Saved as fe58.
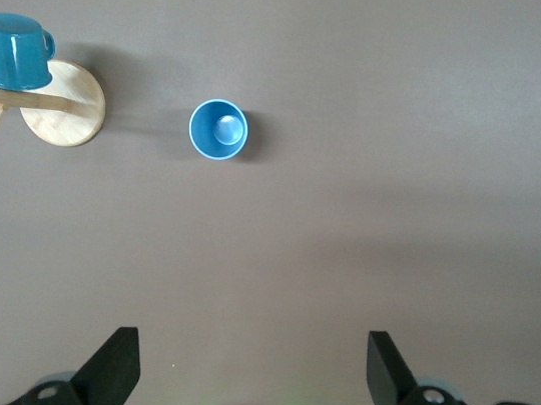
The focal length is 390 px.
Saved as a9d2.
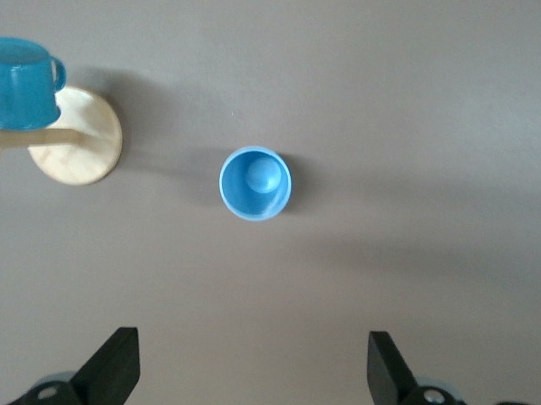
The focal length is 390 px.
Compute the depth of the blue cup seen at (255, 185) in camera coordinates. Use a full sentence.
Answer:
From the lens, the blue cup seen at (255, 185) is about 52.8 centimetres away.
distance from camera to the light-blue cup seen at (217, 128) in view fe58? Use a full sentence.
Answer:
From the lens, the light-blue cup seen at (217, 128) in view fe58 is about 61.7 centimetres away.
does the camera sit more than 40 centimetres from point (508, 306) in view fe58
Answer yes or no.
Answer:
yes
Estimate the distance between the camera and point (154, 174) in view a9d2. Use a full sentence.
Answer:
Seen from the camera, point (154, 174) in view a9d2 lies at a depth of 53.8 centimetres.
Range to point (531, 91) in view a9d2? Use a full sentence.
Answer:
Point (531, 91) in view a9d2 appears at a camera distance of 48.5 centimetres.
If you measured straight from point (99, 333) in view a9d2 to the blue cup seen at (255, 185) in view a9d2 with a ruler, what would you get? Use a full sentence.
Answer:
Taking depth into account, point (99, 333) in view a9d2 and the blue cup seen at (255, 185) in view a9d2 are 33.2 centimetres apart.
